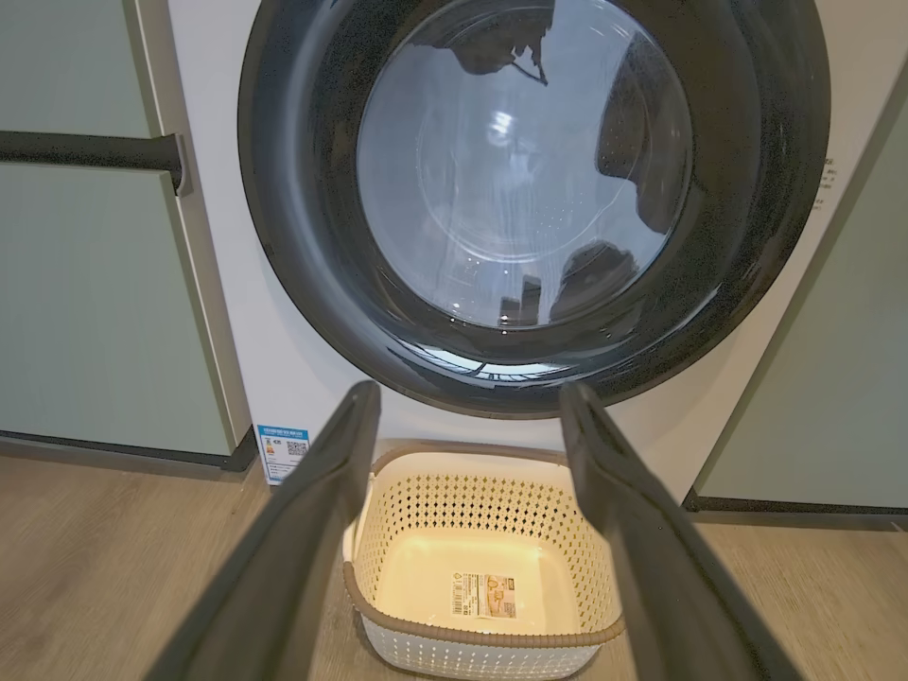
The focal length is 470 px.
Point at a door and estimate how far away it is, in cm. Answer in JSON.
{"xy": [294, 237], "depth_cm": 41.8}
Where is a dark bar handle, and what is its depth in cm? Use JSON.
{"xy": [21, 148], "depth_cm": 41.1}
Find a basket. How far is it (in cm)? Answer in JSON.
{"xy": [474, 653], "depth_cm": 41.9}
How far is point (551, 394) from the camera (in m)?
0.494
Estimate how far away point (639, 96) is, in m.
0.371
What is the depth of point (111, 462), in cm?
71.8
